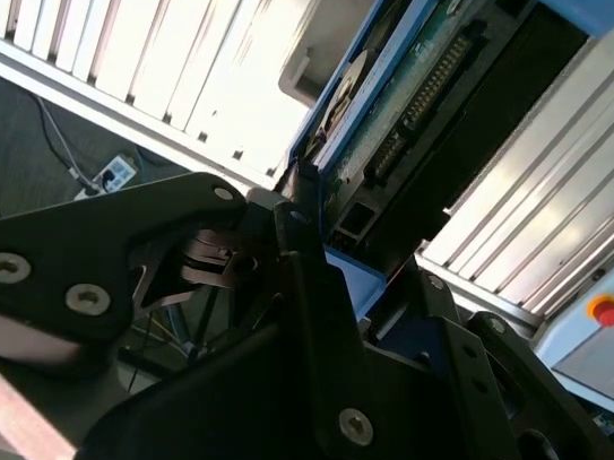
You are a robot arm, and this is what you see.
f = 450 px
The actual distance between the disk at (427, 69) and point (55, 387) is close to 107 mm.
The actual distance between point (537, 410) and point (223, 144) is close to 420 mm.
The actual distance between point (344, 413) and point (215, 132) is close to 433 mm.
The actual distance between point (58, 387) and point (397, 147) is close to 97 mm.
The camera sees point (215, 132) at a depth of 469 mm.
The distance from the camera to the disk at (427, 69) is 116 mm.
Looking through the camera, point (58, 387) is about 68 mm away.
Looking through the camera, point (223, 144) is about 475 mm away.
